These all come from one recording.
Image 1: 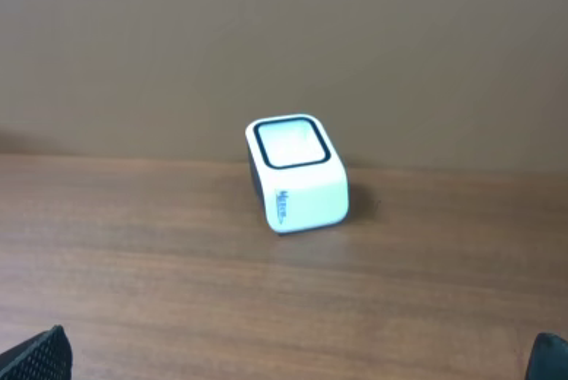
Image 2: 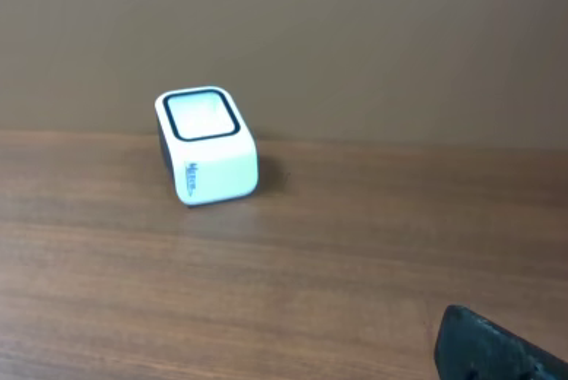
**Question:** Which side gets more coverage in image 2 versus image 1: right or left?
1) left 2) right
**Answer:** 2

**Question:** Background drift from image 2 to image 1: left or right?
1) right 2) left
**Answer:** 1

